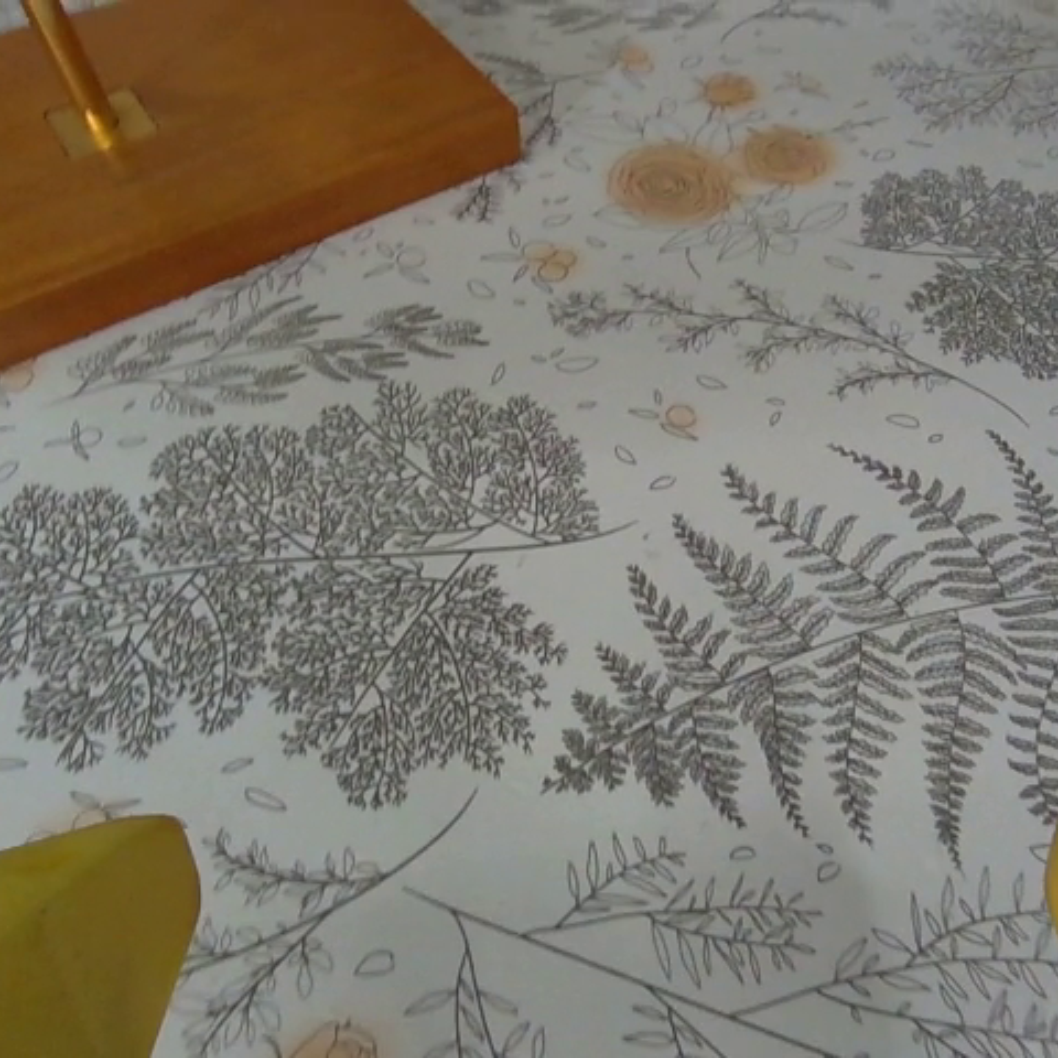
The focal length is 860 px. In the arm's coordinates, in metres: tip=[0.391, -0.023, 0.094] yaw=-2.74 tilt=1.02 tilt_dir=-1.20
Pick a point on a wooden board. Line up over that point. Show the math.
Wooden board: pixel (309, 115)
Going straight down, the gripper lands at: (604, 951)
Gap right in the image ≈ -0.086 m
Gap up in the image ≈ 0.221 m
Image right, in the arm's axes = (cos(yaw), sin(yaw)) = (cos(-2.74), sin(-2.74)) = (-0.920, -0.391)
Image up, in the arm's axes = (-sin(yaw), cos(yaw)) = (0.391, -0.920)
Move = gap right · image right + gap up · image up = -0.086 · (-0.920, -0.391) + 0.221 · (0.391, -0.920) = (0.166, -0.170) m
Goal = tip + move = (0.391, -0.023) + (0.166, -0.170) = (0.557, -0.193) m
Distance to move = √(0.166² + (-0.170)²) = 0.238 m
Lined up already (within 0.02 m)? 0.238 ≥ 0.02, so no
